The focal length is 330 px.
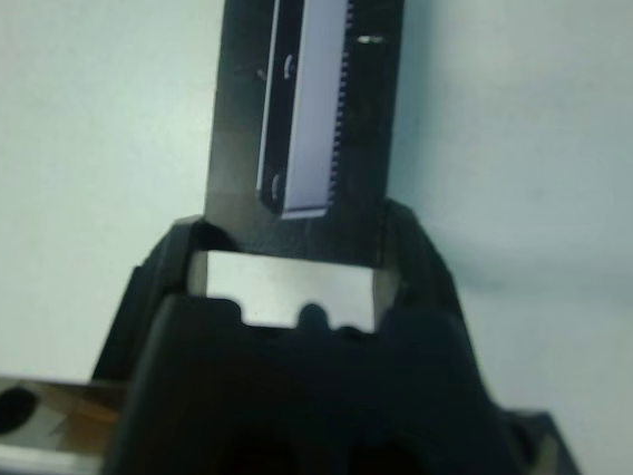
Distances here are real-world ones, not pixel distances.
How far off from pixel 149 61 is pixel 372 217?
0.457 feet

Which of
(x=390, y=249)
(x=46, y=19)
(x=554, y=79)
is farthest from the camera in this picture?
(x=46, y=19)

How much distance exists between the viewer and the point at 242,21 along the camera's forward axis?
99 mm

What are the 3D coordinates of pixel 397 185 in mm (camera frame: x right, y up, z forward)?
(33, 21, 139)

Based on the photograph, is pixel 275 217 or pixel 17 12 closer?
pixel 275 217

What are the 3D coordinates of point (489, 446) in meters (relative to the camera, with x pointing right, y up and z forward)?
(0.022, -0.027, 0.044)

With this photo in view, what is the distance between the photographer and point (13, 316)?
0.617 ft

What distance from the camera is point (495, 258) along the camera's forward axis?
0.442ft

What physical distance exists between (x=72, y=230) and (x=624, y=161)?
0.251 m

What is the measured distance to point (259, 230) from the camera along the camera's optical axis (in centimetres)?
9.9

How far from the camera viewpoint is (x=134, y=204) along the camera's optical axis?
0.538 feet

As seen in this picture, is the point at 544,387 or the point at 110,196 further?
the point at 110,196

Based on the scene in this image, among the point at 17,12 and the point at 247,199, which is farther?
the point at 17,12

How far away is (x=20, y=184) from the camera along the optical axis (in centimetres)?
17.8

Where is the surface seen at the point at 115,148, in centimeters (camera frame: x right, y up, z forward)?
(-10.5, 4.6, 16.3)

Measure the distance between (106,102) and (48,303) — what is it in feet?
0.403

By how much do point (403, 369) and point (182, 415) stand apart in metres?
0.032

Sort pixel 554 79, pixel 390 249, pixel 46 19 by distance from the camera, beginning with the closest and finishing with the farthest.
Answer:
pixel 390 249 < pixel 554 79 < pixel 46 19

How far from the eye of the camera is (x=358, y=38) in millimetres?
97

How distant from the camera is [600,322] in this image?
13.0 centimetres

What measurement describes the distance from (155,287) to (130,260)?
11.4cm

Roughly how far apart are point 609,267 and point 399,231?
0.303ft

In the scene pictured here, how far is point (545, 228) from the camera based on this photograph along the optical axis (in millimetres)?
131
